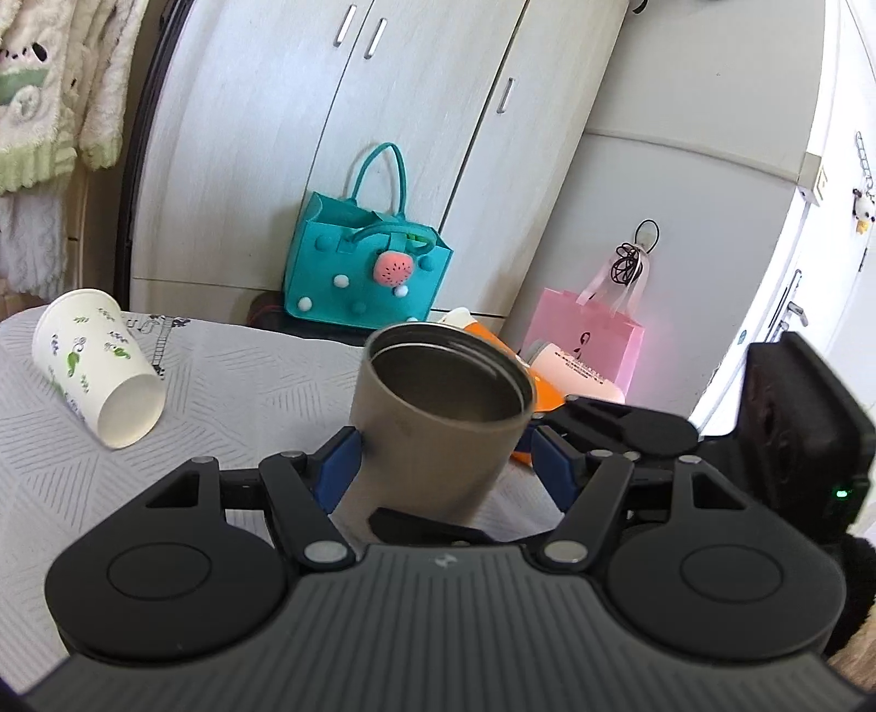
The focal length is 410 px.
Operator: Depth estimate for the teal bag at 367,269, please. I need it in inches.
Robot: Approximately 28.7 in.
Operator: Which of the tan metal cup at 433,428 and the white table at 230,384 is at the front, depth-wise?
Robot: the tan metal cup
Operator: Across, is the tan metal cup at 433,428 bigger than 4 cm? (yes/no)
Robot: Yes
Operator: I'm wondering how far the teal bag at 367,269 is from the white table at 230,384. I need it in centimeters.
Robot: roughly 48.8 cm
